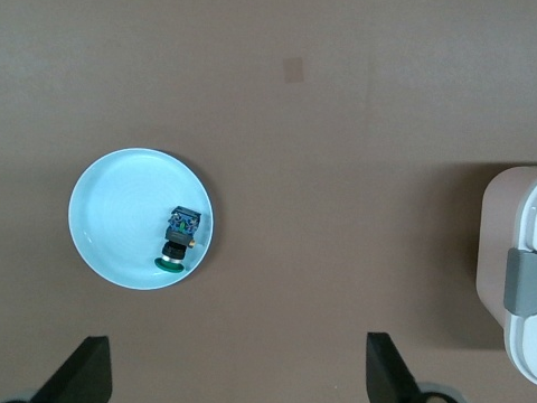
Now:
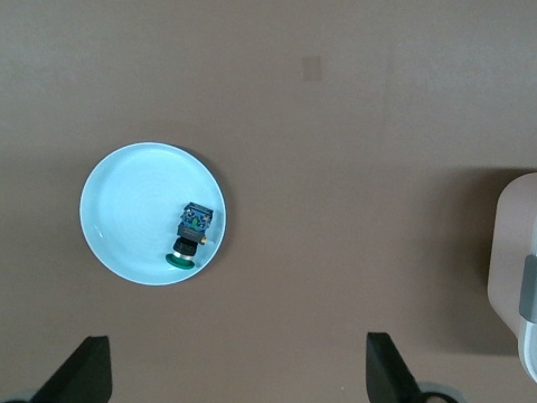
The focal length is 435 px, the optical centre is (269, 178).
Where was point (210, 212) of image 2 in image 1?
[198, 215]
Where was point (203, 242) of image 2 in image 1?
[191, 245]
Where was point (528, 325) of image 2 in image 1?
[513, 318]
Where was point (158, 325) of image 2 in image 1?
[150, 329]
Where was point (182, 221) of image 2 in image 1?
[170, 225]
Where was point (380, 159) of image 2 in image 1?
[365, 157]
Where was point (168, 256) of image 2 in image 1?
[157, 261]
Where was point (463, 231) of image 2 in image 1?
[450, 226]
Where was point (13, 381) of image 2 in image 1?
[8, 389]
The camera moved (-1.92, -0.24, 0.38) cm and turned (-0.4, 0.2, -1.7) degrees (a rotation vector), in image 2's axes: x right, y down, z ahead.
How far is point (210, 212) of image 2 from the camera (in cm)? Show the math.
Same point in image 1: (198, 215)
Lens distortion: small
With the camera's turn undone = (198, 215) rotated by (0.4, -0.2, 1.7) degrees = (195, 210)
Shift in x = 195 - 210 = -15 px
Pixels from centre = 195 - 269 = -74 px
Depth = (focal length × move right - pixels from centre × move ahead) / shift = (435 × (-1.92) - (-74) × 0.38) / (-15) = (-835.2 - (-28.12)) / (-15) = -807.08 / (-15) = 53.8 cm
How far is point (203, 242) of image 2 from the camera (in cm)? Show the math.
Same point in image 1: (191, 245)
Lens distortion: small
With the camera's turn undone = (191, 245) rotated by (0.4, -0.2, 1.7) degrees = (188, 240)
Shift in x = 188 - 203 = -15 px
Pixels from centre = 188 - 269 = -81 px
Depth = (focal length × move right - pixels from centre × move ahead) / shift = (435 × (-1.92) - (-81) × 0.38) / (-15) = (-835.2 - (-30.78)) / (-15) = -804.42 / (-15) = 53.6 cm
